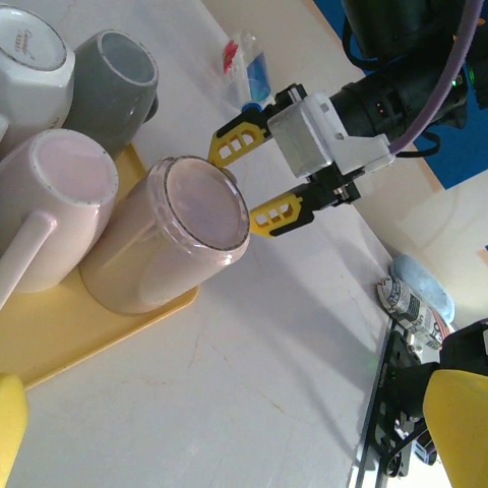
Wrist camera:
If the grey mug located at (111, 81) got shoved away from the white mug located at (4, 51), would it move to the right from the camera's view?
Yes.
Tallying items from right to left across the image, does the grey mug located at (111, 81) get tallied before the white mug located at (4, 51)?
Yes.
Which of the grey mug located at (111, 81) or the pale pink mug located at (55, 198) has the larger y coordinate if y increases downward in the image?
The pale pink mug.
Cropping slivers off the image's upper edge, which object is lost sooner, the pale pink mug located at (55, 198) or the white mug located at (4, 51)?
The white mug.
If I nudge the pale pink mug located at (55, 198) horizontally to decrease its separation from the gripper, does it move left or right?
Right.
